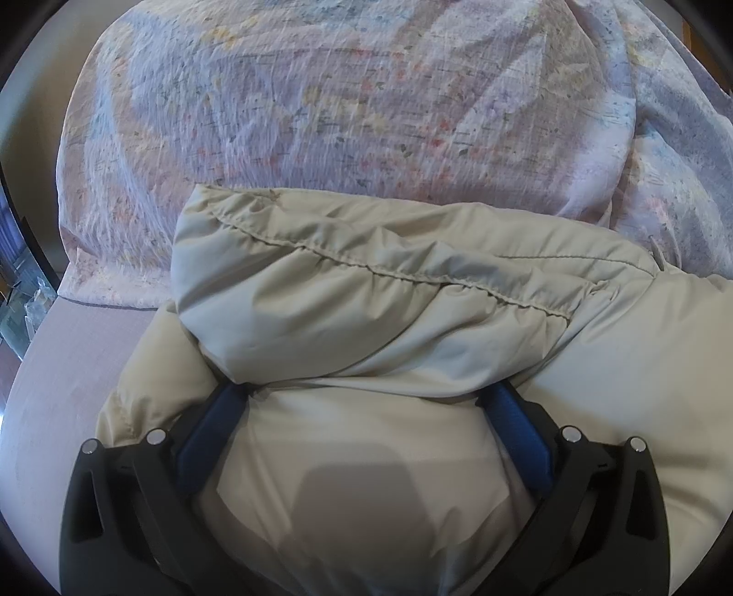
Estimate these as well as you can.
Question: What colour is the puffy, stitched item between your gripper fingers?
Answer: Beige or cream

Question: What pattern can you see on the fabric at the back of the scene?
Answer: It has a faded pattern of small floral-like specks in soft, mixed colours.

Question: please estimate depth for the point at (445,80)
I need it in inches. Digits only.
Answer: 4.2

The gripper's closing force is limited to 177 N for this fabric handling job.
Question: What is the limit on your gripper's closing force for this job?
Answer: My gripper's closing force is limited to 177 N.

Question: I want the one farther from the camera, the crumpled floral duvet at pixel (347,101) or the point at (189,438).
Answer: crumpled floral duvet at pixel (347,101)

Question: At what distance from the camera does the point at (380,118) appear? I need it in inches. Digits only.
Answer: 4.6

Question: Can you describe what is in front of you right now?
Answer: My two gripper fingers are at a puffy, stitched piece of fabric that fills most of the lower view. Behind it is a rounded heap covered in patterned cloth, and a plain pale surface shows at the left.

